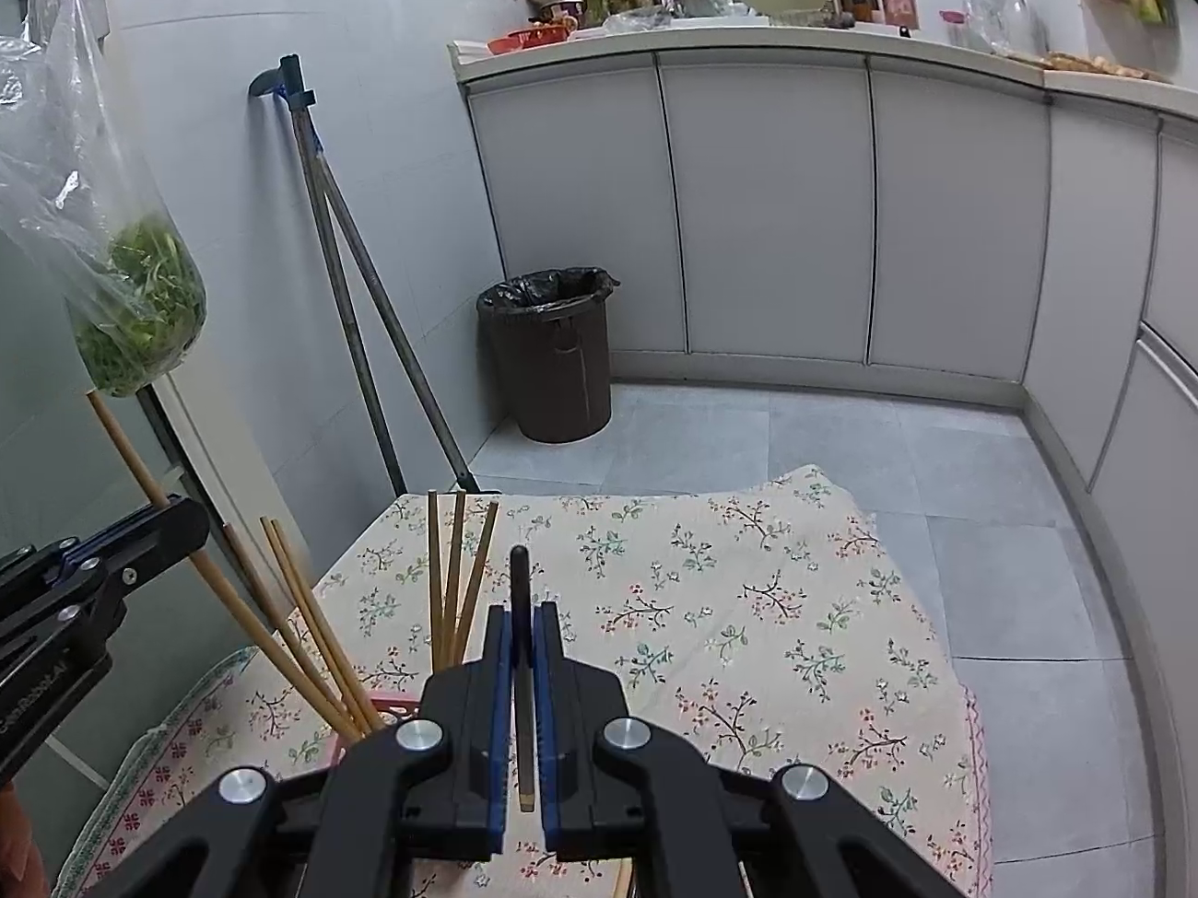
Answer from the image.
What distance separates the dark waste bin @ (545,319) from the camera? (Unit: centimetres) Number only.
98.2
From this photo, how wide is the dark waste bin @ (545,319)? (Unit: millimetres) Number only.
223
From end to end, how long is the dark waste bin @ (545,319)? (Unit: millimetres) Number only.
367
